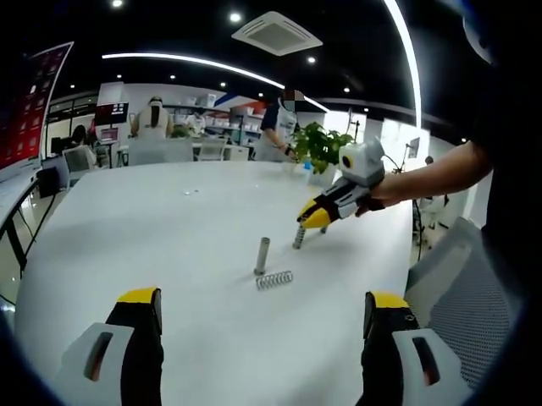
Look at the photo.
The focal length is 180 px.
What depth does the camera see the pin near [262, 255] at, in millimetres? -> About 232 millimetres.
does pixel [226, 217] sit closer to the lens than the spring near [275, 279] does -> No.
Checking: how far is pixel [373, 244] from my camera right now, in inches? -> About 14.6 inches.
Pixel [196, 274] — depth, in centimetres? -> About 21.6 centimetres.
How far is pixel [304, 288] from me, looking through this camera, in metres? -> About 0.224 metres.
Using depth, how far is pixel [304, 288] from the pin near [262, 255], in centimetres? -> About 7.3 centimetres.
